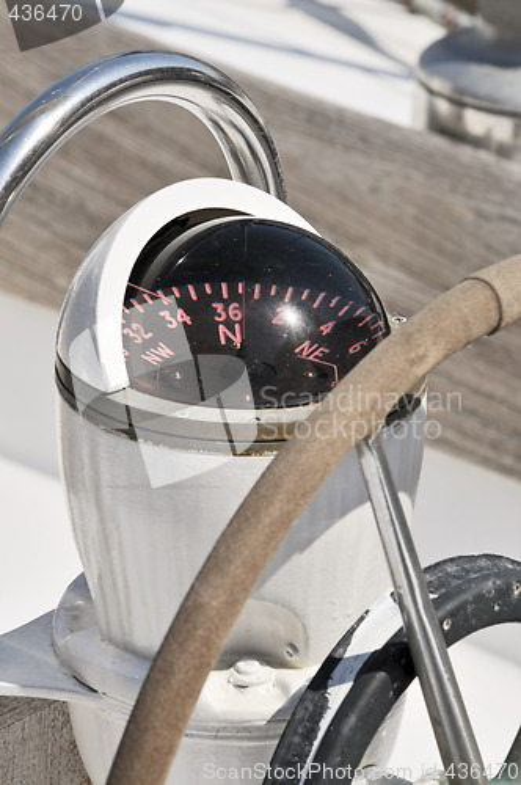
Range to the spot at <107, 511>, in millimetres? Reply in plain English.
About 999 millimetres from the camera.
Based on this photo, what's the distance between the compass @ <245, 314> and the spot at <107, 511>, in millimetres? Reply in plain English.
roughly 118 millimetres
Give me the range from the camera to the compass. (Unit: millimetres) Reply in plain English.
Around 978 millimetres.
the camera and the spot at <96, 542> less than 580 millimetres apart?
no
